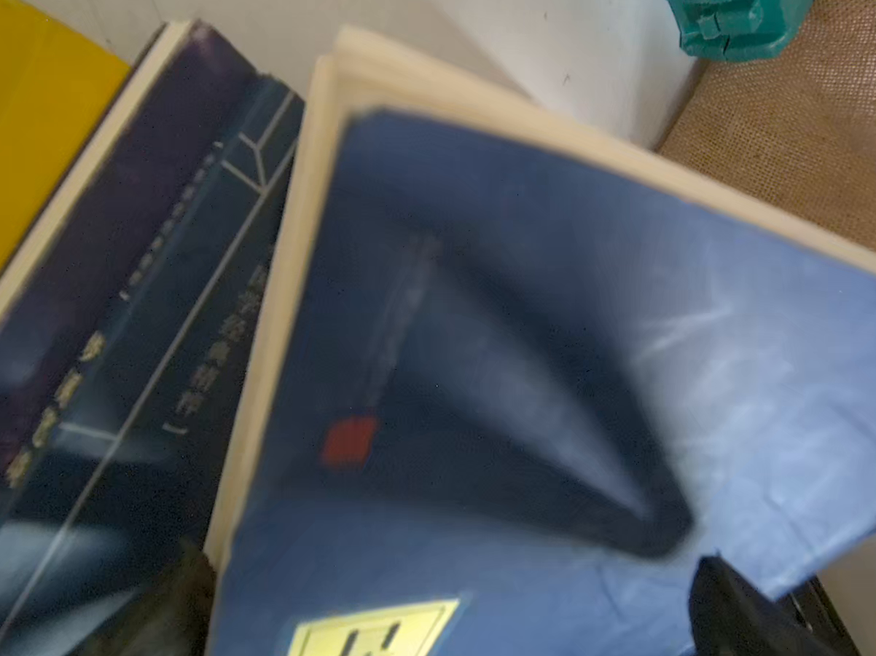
### What is the projected distance from the fingertips to the yellow cover at x=29, y=84 along the approach direction, in millimeters?
28 mm.

### In this picture, the yellow cover at x=29, y=84 is left of the gripper or right?
Left.

